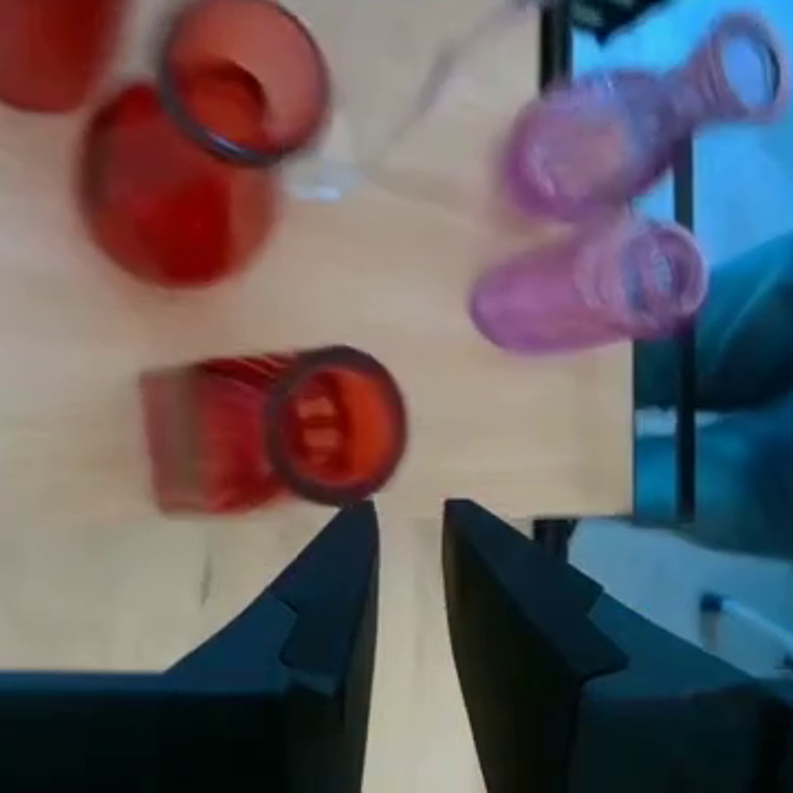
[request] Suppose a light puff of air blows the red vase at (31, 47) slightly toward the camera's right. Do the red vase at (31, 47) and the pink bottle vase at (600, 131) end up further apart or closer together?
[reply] Closer together
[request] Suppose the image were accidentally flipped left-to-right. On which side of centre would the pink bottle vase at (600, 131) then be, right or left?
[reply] Left
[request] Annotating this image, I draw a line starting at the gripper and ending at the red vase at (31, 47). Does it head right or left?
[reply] Left
